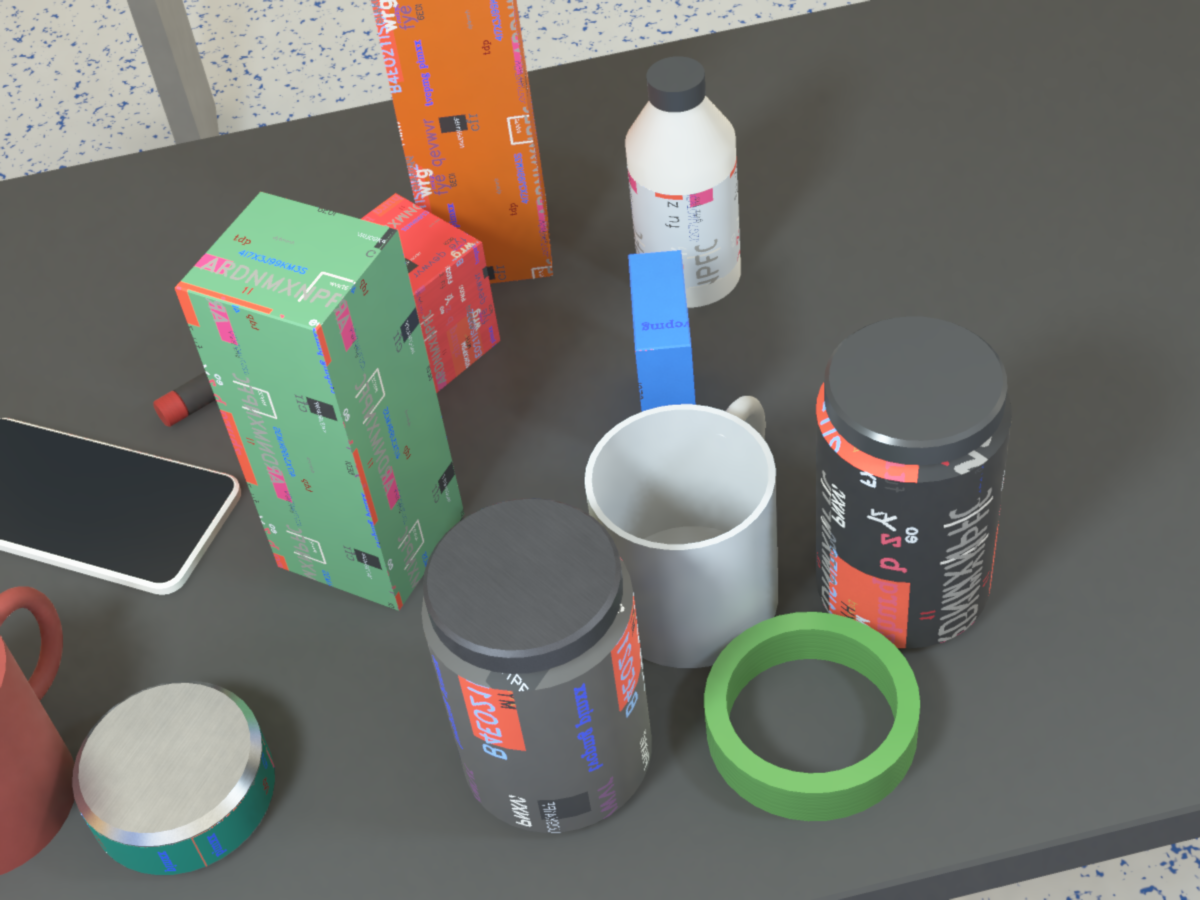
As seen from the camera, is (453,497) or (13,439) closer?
(453,497)

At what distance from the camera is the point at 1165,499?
872 millimetres

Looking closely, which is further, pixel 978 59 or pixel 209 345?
pixel 978 59

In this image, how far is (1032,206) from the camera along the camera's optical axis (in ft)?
3.350

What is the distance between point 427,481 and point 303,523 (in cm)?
6.3

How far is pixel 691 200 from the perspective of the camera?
933mm

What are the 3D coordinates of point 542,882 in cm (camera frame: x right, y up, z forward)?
(-2.5, -18.7, 76.5)

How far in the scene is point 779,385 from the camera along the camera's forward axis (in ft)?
3.103

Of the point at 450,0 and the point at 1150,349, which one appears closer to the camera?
the point at 450,0

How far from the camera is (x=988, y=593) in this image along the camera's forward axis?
2.725 ft

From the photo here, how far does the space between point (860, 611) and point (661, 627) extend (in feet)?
0.301

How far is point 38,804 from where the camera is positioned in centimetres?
78.4

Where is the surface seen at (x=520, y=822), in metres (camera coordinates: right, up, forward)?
(-0.035, -0.163, 0.772)

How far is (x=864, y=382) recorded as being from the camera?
0.744 m

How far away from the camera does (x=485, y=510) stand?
727mm

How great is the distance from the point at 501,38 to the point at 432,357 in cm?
17.2

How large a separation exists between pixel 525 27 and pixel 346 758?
1.875 m
